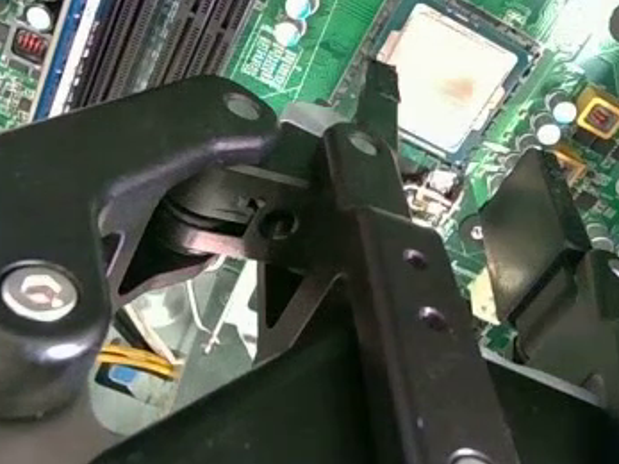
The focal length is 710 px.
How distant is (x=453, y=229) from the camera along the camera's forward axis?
0.213 meters

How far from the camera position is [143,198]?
9.0cm

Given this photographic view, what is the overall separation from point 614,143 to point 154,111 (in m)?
0.141

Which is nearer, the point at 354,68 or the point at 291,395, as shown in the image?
the point at 291,395

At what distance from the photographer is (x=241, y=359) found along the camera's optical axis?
21.4cm

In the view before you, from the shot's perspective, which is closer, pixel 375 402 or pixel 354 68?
pixel 375 402

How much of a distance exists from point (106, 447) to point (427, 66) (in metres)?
0.135

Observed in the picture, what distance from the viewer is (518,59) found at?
0.176 m

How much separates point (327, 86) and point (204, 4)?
38 mm

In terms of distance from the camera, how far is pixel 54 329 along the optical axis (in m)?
0.066

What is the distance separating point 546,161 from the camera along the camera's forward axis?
5.71 inches

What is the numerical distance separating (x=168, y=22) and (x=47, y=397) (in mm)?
133

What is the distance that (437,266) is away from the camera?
0.089 m

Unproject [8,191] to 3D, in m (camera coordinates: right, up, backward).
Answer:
(-0.031, 0.004, -0.077)

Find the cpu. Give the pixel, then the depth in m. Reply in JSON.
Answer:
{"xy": [450, 82], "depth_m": 0.180}

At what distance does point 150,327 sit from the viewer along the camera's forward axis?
239 mm

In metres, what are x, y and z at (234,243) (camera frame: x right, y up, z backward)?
(-0.011, -0.002, -0.108)

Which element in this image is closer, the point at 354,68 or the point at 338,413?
the point at 338,413
